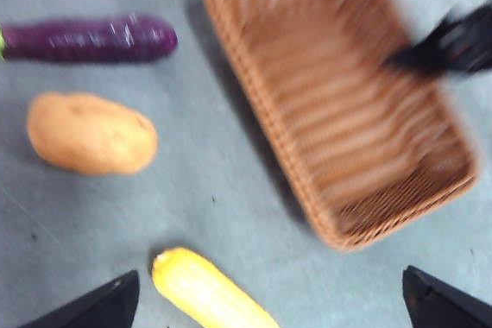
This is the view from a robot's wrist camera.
Question: How wide is the orange-brown tuber at 91,133, for grasping purposes? Round it.
Answer: Somewhere near 0.06 m.

Question: depth check: the yellow corn cob at 218,307 vs the brown wicker basket at 352,123, which is farther
Answer: The brown wicker basket, I'd say.

Question: Which sits in front relative to the camera, the purple eggplant at 89,39 or the orange-brown tuber at 91,133?
Answer: Closer: the orange-brown tuber

